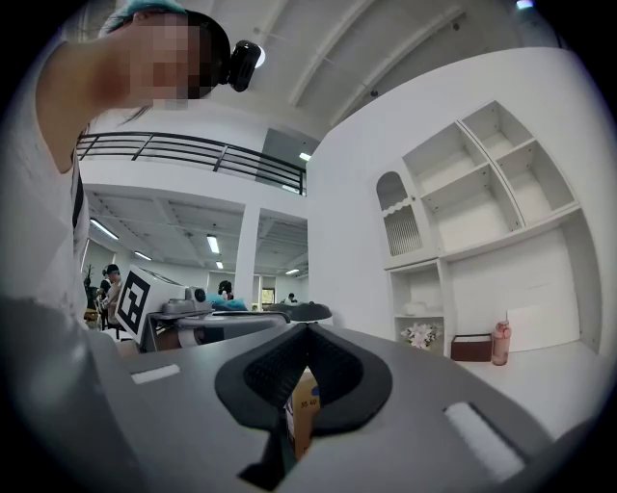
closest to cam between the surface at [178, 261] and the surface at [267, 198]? surface at [267, 198]
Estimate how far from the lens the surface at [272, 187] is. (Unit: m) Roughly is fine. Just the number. 2.2
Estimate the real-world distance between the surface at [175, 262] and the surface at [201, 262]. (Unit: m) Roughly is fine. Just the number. 1.3
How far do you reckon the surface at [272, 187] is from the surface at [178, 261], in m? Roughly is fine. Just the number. 5.0
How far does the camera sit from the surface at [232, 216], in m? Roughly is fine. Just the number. 2.4
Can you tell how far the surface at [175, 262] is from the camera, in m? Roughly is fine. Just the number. 4.4
